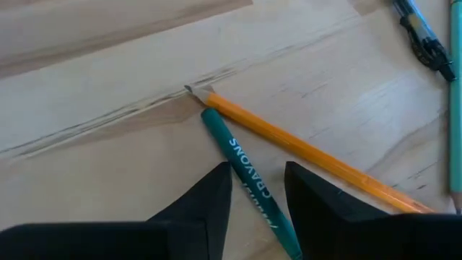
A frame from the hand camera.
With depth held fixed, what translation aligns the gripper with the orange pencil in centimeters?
right 2.3 cm, up 1.0 cm
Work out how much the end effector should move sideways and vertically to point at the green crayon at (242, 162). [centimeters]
left 0.8 cm, up 0.8 cm
